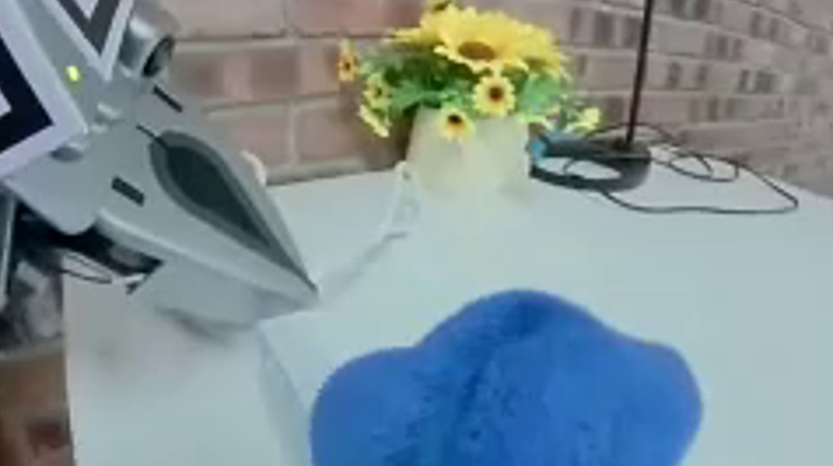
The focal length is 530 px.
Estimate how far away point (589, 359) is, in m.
0.08
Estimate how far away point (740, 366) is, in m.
0.28
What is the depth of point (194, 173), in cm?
20.3
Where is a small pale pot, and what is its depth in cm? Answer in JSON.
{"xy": [488, 159], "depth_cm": 48.6}
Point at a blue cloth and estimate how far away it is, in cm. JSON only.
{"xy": [495, 464], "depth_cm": 6.9}
